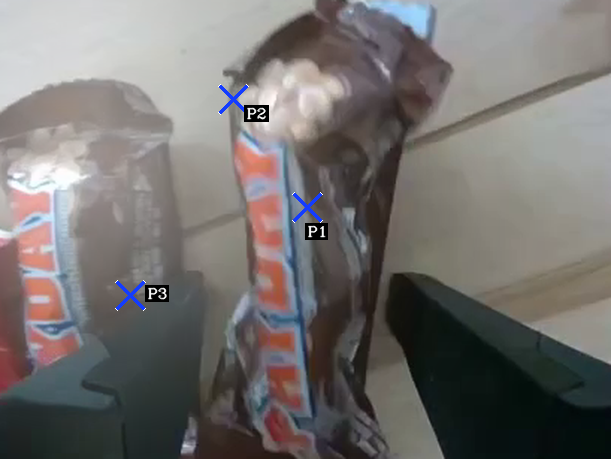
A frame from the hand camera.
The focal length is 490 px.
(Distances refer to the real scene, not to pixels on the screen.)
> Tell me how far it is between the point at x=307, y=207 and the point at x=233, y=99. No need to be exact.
2 cm
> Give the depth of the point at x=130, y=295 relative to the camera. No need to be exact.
9 cm
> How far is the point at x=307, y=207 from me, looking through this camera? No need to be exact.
8 cm
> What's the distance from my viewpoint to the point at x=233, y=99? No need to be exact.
8 cm
